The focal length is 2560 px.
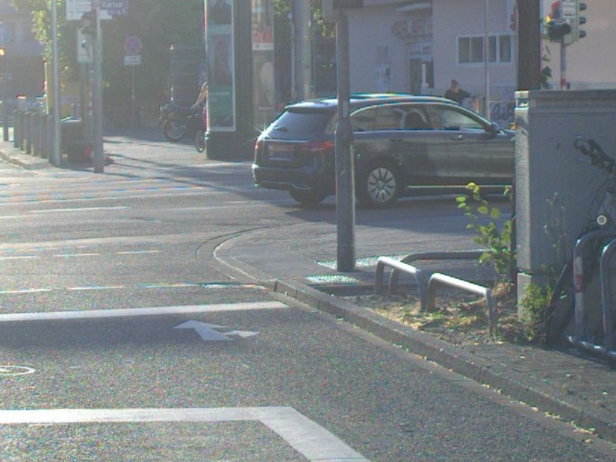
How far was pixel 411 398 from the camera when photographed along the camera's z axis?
13419mm

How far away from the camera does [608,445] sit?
1175cm

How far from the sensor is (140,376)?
47.2ft

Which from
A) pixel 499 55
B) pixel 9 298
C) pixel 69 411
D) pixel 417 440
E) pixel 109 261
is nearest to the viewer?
pixel 417 440

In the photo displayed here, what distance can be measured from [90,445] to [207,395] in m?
1.94

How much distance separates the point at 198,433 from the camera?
1195cm

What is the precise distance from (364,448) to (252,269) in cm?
1199

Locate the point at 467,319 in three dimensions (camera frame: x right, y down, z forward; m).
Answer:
(1.07, 0.59, 17.29)

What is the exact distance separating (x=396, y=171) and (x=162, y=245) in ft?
23.3

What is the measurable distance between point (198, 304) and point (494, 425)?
7.15 meters

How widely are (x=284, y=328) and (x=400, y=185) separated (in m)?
15.7

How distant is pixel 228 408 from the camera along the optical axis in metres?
13.0

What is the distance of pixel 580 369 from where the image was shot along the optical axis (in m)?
14.0

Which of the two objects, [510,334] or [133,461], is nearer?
[133,461]

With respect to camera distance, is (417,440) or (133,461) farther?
(417,440)

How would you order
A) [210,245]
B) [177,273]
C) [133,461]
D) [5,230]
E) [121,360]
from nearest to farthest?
1. [133,461]
2. [121,360]
3. [177,273]
4. [210,245]
5. [5,230]

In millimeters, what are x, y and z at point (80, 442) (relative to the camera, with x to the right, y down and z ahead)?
(-1031, 953, 11589)

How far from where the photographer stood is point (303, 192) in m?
32.7

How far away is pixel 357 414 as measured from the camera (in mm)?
12649

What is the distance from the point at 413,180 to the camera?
3317 centimetres

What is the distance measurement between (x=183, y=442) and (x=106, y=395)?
1843 millimetres

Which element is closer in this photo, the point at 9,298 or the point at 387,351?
the point at 387,351

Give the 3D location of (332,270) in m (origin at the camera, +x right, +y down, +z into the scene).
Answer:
(0.22, 0.35, 22.73)
